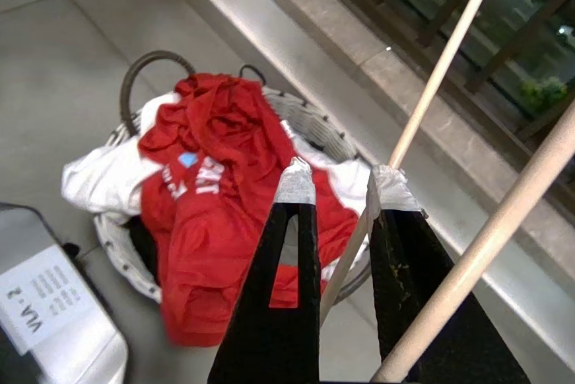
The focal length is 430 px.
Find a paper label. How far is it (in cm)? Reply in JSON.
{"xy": [37, 296], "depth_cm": 53.8}
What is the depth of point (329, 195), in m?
0.570
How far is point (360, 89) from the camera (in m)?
0.876
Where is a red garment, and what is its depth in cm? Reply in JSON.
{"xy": [216, 139], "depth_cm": 52.5}
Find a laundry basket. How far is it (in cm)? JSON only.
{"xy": [119, 238], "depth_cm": 55.1}
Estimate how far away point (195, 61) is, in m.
1.044
